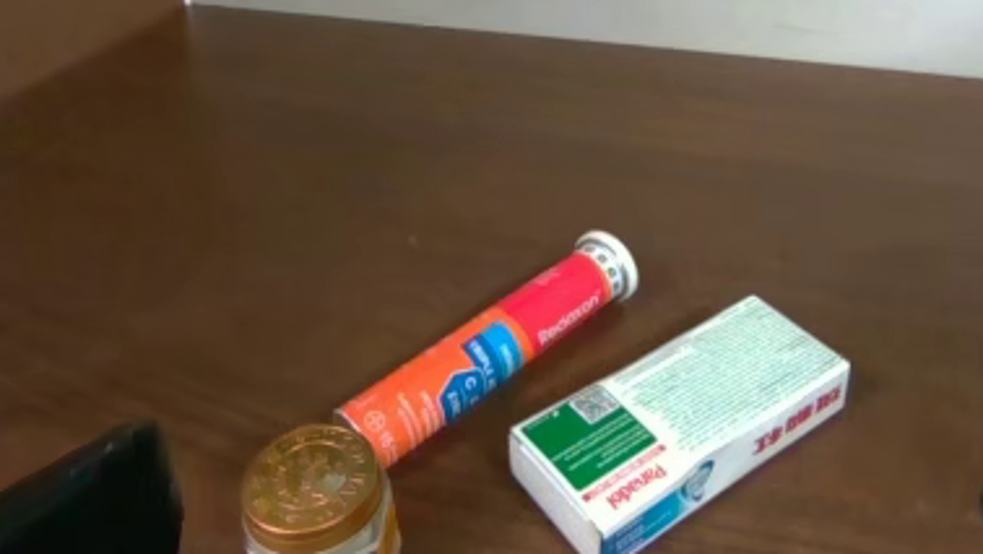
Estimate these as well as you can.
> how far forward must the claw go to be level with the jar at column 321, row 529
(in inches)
~3.6 in
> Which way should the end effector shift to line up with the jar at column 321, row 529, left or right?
left
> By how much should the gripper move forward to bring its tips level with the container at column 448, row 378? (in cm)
~17.4 cm
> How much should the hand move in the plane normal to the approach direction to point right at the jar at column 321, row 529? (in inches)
2.9 in left, 4.6 in down
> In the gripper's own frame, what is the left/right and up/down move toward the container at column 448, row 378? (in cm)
5.3 cm left, 13.7 cm down
